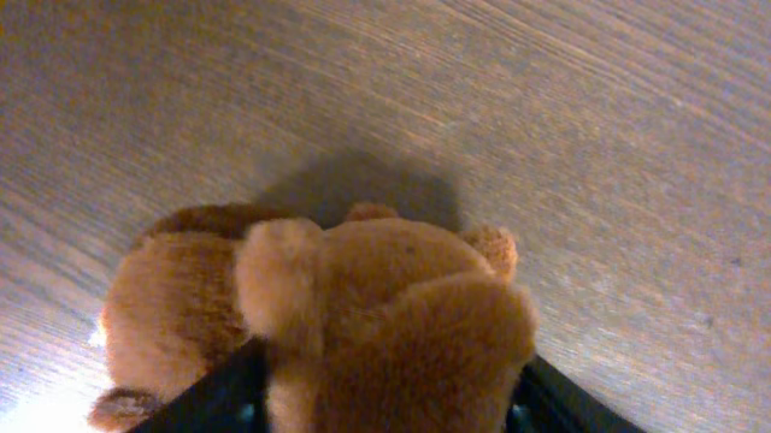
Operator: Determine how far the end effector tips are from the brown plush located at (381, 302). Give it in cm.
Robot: 2.3 centimetres
